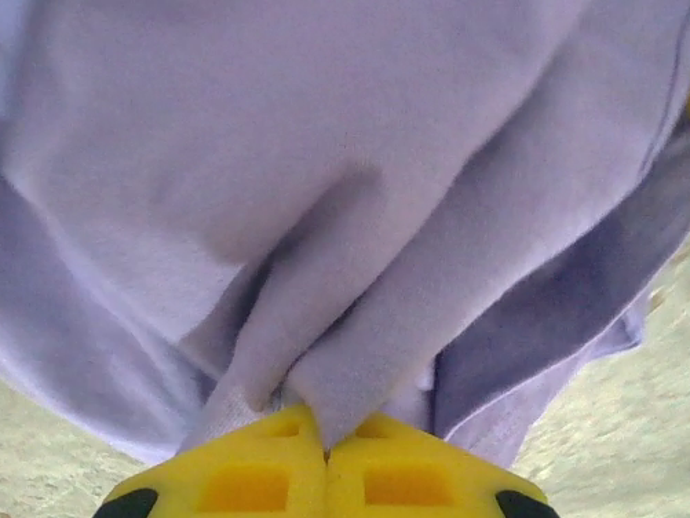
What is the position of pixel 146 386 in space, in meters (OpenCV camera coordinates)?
(-0.061, 0.039, 0.164)

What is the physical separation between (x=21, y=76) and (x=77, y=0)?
0.027m

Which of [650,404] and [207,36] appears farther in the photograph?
[650,404]

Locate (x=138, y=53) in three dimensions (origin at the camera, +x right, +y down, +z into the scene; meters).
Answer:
(-0.054, -0.053, 0.134)

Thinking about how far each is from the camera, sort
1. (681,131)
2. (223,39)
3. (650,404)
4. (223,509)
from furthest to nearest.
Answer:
1. (650,404)
2. (681,131)
3. (223,39)
4. (223,509)

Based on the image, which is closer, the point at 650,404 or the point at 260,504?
the point at 260,504

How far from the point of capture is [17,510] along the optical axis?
193 millimetres

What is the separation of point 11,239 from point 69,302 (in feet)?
0.081

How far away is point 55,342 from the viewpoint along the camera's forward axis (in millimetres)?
157

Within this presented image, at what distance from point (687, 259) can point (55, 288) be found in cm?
23.4

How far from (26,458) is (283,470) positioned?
165mm

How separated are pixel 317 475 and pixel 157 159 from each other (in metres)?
0.094

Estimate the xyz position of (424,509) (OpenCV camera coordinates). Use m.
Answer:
(0.009, 0.028, 0.062)

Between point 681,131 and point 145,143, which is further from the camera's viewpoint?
point 681,131

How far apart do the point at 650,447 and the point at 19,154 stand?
0.867 ft

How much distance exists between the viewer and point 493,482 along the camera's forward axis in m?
0.067

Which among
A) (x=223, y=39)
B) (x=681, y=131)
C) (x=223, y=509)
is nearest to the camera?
(x=223, y=509)

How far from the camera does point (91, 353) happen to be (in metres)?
0.161

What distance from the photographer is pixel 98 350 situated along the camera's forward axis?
0.528 feet

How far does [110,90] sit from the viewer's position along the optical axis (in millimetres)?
135

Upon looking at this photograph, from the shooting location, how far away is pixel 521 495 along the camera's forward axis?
64 millimetres

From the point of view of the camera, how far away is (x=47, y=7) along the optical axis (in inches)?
5.37

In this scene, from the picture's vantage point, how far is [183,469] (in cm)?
6.9
